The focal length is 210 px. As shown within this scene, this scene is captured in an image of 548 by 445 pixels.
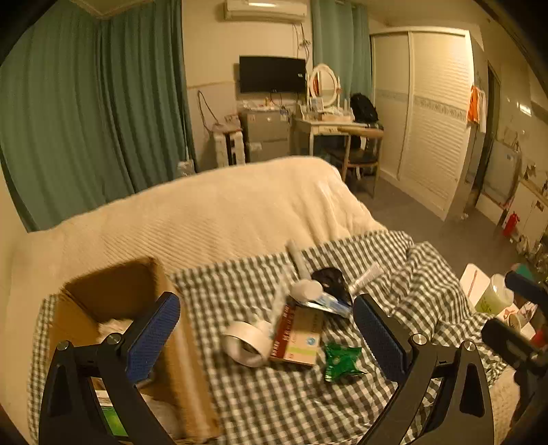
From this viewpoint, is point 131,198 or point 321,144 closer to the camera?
point 131,198

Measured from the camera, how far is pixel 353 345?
30.4 centimetres

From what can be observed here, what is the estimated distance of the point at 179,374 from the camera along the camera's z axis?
0.578ft

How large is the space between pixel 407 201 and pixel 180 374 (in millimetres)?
2440

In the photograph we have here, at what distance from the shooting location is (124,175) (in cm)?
191.3

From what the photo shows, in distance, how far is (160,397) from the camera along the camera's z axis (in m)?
0.229

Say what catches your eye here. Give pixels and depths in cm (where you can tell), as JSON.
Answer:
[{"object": "checked cloth", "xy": [274, 403], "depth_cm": 24.1}, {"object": "black round lid", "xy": [329, 279], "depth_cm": 38.2}, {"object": "white tape roll", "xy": [245, 342]}, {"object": "green wrapper", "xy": [340, 361], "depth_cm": 27.1}, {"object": "red-and-tan flat box", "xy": [295, 337], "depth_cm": 30.8}, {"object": "cream blanket", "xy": [205, 219], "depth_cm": 50.9}]

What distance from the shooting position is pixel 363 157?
5.796 ft

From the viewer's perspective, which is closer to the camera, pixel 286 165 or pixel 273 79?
pixel 286 165

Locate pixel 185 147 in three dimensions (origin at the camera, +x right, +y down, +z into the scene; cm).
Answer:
(-87.4, -93.0, 202.7)

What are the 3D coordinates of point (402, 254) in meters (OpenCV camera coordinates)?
(0.341, 0.053, 0.445)

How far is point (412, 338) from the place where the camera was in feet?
0.205

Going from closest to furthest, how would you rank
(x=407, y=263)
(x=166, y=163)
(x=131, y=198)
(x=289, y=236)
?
(x=407, y=263) → (x=289, y=236) → (x=131, y=198) → (x=166, y=163)

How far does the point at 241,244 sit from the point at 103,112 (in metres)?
2.217

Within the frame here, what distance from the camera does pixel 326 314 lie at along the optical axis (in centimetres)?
36.4

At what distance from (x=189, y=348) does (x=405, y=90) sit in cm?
272.8

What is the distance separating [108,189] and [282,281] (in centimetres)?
201.3

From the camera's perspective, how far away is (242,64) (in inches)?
62.55
